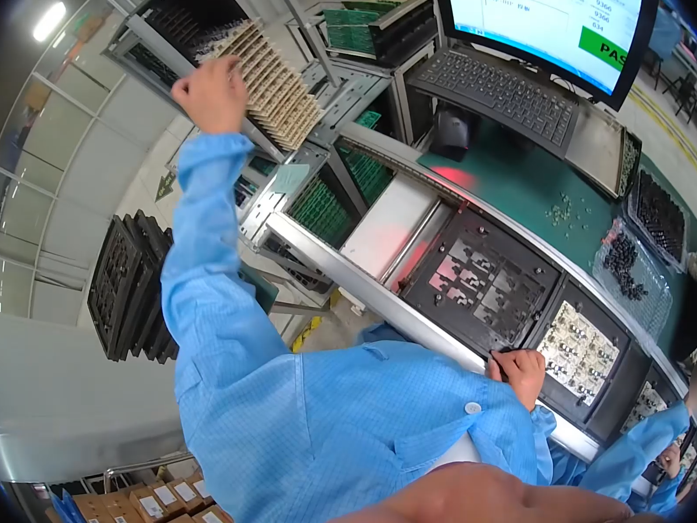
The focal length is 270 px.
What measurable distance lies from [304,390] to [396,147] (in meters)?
0.534

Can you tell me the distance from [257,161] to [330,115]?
0.876 ft

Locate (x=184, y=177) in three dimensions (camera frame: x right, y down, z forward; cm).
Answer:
(-24.2, -12.4, 33.1)

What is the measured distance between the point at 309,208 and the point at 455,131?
0.559 metres

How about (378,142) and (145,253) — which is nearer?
(145,253)

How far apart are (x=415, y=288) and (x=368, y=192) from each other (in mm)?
641

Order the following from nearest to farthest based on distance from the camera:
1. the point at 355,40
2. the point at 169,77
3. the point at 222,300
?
the point at 222,300 → the point at 169,77 → the point at 355,40

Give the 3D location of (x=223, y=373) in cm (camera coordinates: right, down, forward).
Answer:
(-11.8, 10.6, 22.0)

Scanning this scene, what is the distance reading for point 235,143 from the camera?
0.322 m

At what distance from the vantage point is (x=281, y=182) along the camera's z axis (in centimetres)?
68.6

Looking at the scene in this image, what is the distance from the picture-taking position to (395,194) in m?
0.651

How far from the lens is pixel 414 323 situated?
0.473 m

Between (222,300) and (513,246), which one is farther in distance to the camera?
(513,246)

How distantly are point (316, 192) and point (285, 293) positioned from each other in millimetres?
677

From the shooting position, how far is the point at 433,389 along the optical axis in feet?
0.883

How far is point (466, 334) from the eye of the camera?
0.448 meters

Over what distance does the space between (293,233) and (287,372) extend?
386mm

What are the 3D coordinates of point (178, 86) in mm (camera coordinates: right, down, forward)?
(-247, -254, 271)

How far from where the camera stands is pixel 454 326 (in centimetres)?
45.8

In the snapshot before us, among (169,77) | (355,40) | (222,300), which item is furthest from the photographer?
(355,40)

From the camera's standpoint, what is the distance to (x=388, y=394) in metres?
0.253

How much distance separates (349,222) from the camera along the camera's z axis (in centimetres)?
108.1

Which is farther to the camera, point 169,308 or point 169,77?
point 169,77
